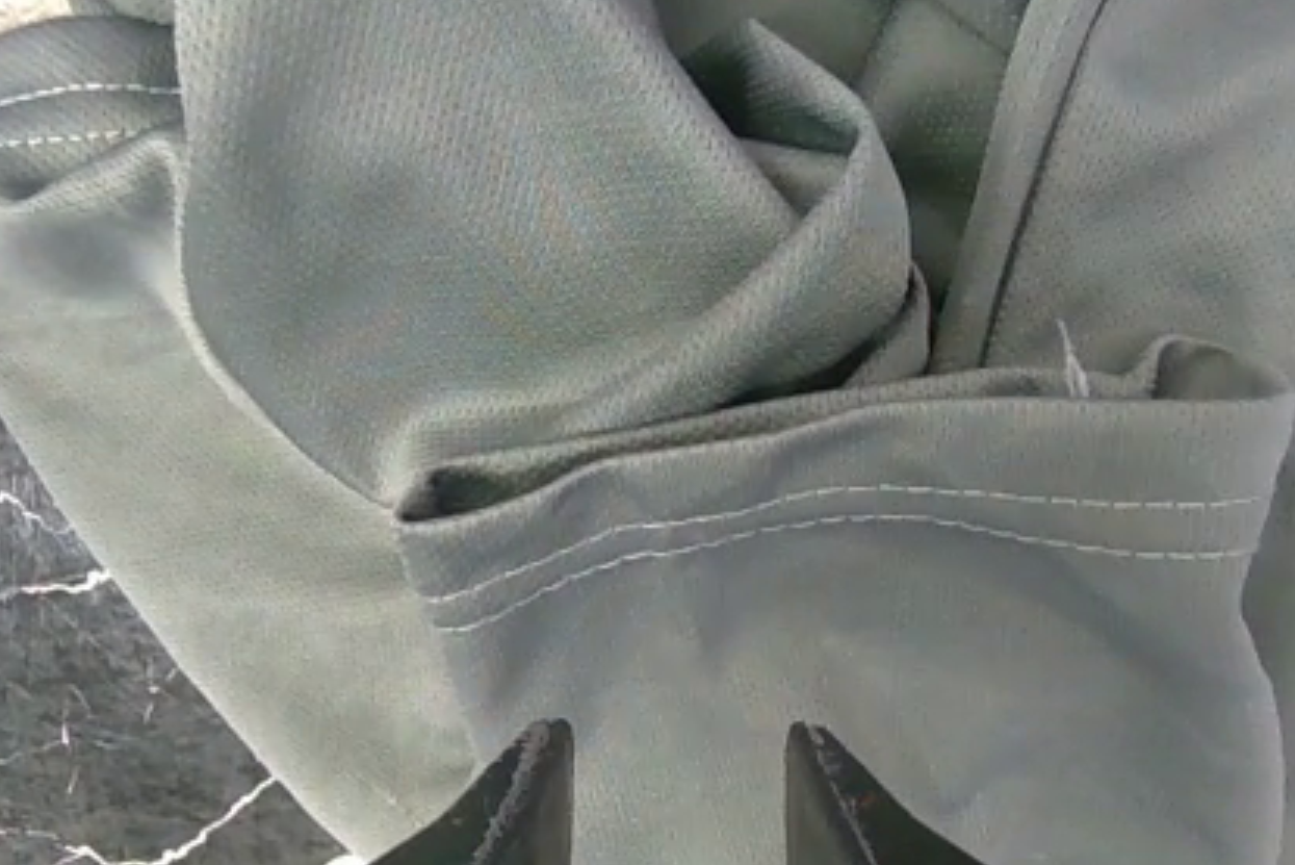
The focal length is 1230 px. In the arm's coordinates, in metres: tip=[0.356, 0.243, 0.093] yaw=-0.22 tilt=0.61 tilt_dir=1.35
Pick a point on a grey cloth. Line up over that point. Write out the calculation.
Grey cloth: at (681, 295)
Where the gripper would land: (676, 694)
Error right in the picture ≈ 0.000 m
Error up in the picture ≈ 0.053 m
Picture right, in the arm's axes = (cos(yaw), sin(yaw)) = (cos(-0.22), sin(-0.22)) = (0.976, -0.218)
Picture up, in the arm's axes = (-sin(yaw), cos(yaw)) = (0.218, 0.976)
Move = error right × picture right + error up × picture up = 0.000 × (0.976, -0.218) + 0.053 × (0.218, 0.976) = (0.012, 0.052) m
New position = tip + move = (0.356, 0.243) + (0.012, 0.052) = (0.368, 0.295) m
Distance to move = √(0.012² + 0.052²) = 0.053 m
Lined up before moving (within 0.02 m)? 0.053 ≥ 0.02, so no
